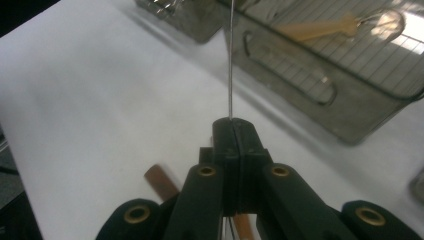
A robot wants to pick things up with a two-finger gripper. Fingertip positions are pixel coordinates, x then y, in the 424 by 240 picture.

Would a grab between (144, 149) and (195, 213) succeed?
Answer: Yes

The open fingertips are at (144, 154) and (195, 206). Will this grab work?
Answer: Yes

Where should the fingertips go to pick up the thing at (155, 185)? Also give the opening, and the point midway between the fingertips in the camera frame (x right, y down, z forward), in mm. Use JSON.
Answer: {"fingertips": [[146, 199], [179, 167]], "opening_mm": 39, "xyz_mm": [-43, 56, 192]}

